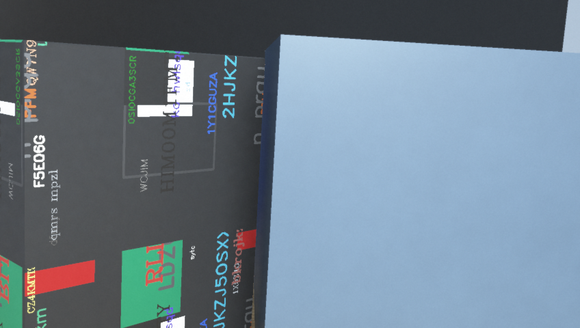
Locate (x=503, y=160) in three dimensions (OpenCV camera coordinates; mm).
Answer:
(108, -2, 324)

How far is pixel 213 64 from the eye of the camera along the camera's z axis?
0.400m

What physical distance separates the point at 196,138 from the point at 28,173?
0.351ft

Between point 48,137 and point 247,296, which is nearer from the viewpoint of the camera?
point 48,137

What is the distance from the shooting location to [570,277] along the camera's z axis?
0.336 m

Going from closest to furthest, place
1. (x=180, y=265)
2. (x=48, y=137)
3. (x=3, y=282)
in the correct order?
(x=48, y=137)
(x=3, y=282)
(x=180, y=265)

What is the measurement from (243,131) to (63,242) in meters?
0.137

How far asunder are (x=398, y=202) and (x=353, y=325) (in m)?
0.068

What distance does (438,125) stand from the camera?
0.319m

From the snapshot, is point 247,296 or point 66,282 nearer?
point 66,282

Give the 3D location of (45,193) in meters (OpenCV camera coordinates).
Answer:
(-0.127, 0.015, 0.333)

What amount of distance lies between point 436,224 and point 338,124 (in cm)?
7.2

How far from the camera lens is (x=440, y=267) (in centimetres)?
33.1

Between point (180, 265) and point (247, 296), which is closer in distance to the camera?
point (180, 265)

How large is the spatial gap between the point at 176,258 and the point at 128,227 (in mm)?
43

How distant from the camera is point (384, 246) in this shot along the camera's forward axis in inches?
12.87

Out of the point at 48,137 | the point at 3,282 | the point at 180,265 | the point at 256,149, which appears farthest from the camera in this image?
the point at 256,149

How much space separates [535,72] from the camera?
318 mm

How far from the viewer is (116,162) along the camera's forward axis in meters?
0.361

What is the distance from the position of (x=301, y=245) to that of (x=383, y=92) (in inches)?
3.41

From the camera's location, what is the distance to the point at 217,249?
42.5 centimetres

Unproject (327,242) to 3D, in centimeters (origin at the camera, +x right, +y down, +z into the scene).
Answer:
(1.9, 4.0, 32.5)

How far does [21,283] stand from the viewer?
0.335m
